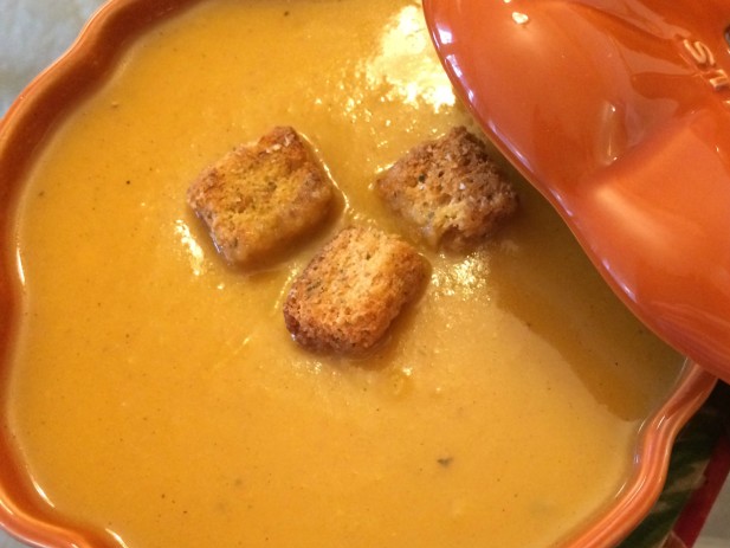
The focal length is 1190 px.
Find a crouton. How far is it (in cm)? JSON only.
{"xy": [263, 197], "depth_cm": 19.2}
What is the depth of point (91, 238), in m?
0.20
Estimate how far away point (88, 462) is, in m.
0.19
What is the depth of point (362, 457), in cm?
18.7
